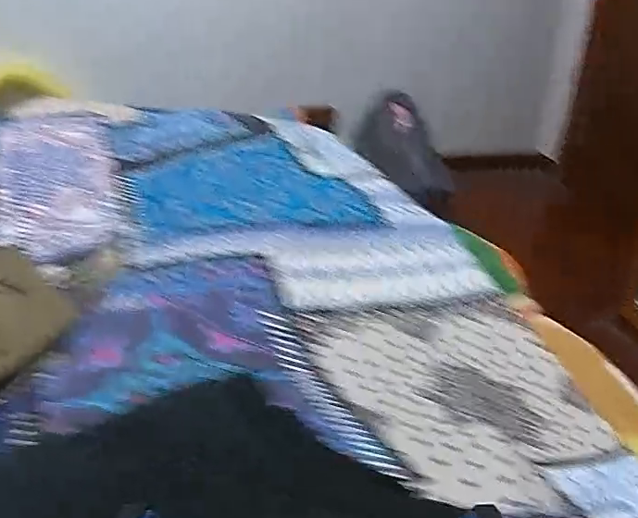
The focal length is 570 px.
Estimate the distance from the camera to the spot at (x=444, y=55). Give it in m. 2.00
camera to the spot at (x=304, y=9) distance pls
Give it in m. 1.69
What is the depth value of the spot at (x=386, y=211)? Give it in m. 0.63
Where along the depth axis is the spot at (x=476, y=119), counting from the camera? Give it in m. 2.23
